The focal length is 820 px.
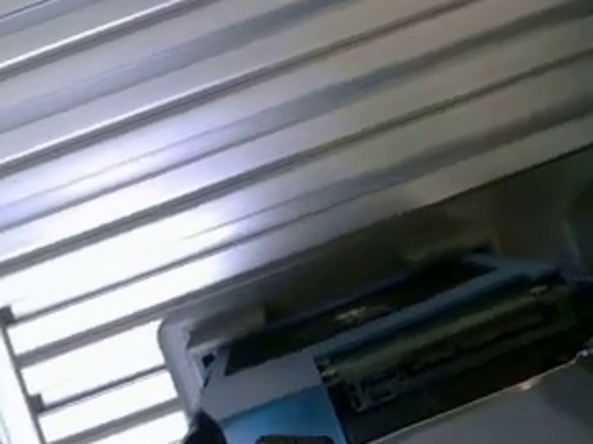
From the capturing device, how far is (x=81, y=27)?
33.2 cm

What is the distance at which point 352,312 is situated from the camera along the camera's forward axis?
10.96 inches

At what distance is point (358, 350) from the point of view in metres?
0.214

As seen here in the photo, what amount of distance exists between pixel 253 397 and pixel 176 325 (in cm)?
13.9

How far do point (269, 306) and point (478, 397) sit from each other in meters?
0.153

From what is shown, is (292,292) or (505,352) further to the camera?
(292,292)

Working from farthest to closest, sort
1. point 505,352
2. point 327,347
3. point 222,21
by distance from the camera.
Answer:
point 222,21
point 327,347
point 505,352

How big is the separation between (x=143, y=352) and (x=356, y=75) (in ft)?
0.478

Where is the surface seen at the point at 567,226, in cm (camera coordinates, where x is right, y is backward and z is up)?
(10.9, -34.1, -0.1)

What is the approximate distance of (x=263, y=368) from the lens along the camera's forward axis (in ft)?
0.766

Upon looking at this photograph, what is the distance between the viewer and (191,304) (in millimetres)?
340

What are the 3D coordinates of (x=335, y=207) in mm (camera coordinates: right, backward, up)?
(16, -343, 7)

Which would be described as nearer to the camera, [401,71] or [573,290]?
[573,290]

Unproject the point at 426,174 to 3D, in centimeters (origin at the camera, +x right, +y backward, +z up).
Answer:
(5.4, -34.5, 2.0)

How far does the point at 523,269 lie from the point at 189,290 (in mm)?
154

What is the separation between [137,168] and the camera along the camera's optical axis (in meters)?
0.337

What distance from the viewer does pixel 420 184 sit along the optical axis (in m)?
0.345

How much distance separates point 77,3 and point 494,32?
0.177 m

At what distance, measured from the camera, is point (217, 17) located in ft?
1.100

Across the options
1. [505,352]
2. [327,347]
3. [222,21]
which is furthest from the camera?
[222,21]

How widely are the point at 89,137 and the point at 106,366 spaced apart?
0.096m

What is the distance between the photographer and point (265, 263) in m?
0.342

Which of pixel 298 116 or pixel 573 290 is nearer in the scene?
pixel 573 290
